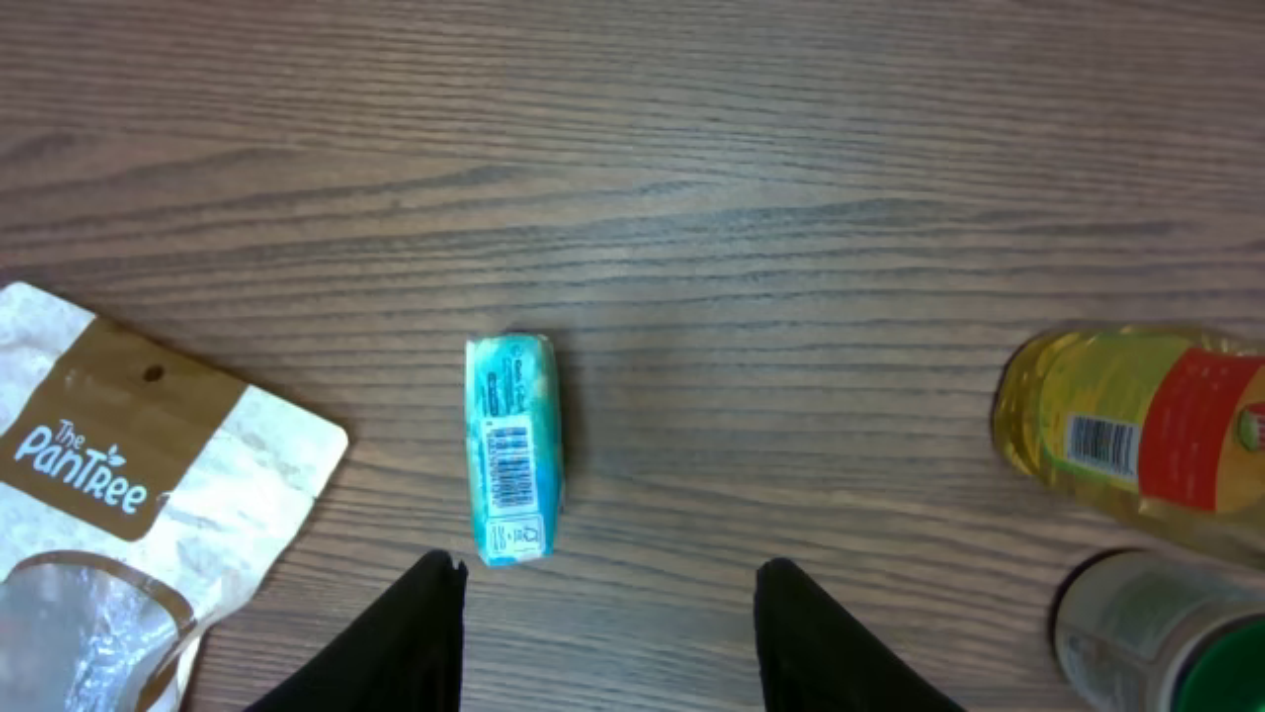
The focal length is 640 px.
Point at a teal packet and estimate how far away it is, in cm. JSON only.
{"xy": [510, 368], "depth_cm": 21.0}
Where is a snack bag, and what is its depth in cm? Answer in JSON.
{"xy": [168, 465], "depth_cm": 23.5}
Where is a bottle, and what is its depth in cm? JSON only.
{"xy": [1131, 402], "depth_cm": 18.8}
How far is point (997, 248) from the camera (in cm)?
25.3
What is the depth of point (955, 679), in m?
0.26
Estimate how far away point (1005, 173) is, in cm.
25.2
